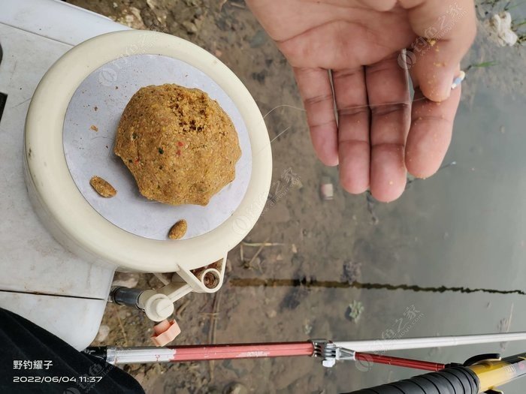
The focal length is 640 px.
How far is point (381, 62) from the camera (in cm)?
63.3
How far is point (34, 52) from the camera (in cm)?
54.3
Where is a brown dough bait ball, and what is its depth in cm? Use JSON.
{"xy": [177, 144], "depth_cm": 46.9}
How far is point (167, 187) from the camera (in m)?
0.47
